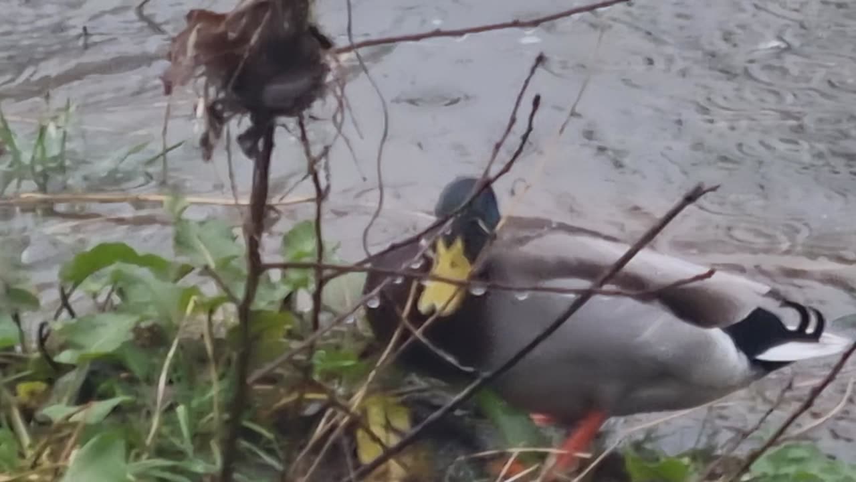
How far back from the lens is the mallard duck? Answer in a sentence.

The camera is 1.69m from the mallard duck.

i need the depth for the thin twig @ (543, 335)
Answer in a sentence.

Its depth is about 1.29m.

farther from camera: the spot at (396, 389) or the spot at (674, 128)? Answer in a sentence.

That's the spot at (674, 128).

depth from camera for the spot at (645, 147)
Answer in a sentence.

The spot at (645, 147) sits about 2.29m away.

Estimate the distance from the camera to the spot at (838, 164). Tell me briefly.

Around 2.28m.

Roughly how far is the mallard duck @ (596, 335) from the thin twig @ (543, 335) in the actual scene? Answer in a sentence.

It comes to 0.41m.

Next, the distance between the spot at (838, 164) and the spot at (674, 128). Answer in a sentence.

It's about 0.20m.

